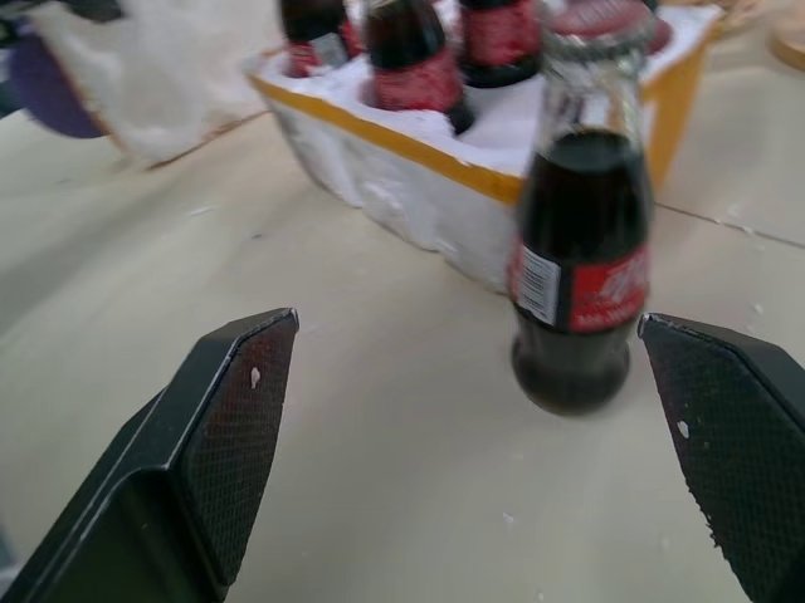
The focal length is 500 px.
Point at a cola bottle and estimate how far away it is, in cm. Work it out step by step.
Position in the image: (580, 258)
Edges: (519, 203), (650, 209)
Span in the image = √((650 - 519)² + (209 - 203)²) = 131 px
Real span ≈ 4.4 cm
Depth = focal length × real span / span in the image = 500 × 4.4 / 131 = 16.8 cm
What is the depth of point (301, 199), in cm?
41.1
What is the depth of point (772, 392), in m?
0.065
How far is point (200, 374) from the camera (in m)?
0.068
